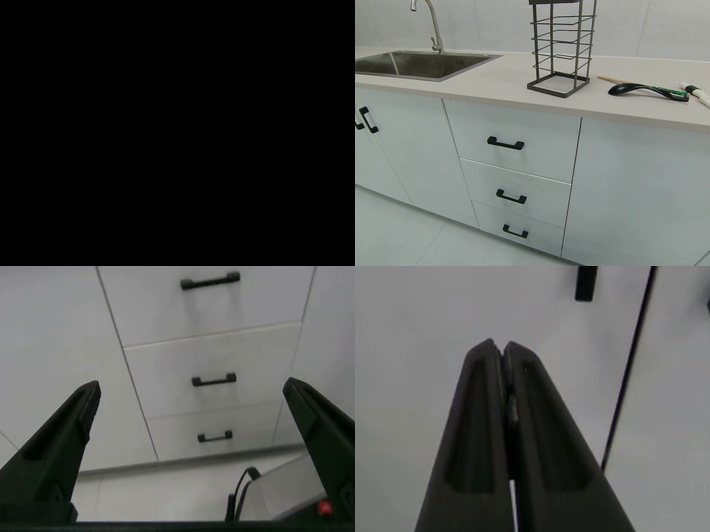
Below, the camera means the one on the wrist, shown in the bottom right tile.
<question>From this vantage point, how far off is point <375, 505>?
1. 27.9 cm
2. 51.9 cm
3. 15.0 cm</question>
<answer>2</answer>
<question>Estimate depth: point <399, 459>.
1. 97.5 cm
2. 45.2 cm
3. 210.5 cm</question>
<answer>2</answer>
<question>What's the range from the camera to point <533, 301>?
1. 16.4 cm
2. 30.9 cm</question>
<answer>2</answer>
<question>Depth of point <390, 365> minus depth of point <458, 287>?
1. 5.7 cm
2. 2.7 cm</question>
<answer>1</answer>
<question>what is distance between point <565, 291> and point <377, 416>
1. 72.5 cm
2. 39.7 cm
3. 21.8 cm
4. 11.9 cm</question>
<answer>3</answer>
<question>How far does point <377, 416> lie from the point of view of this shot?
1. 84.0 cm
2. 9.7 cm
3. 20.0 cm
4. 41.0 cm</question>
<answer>4</answer>
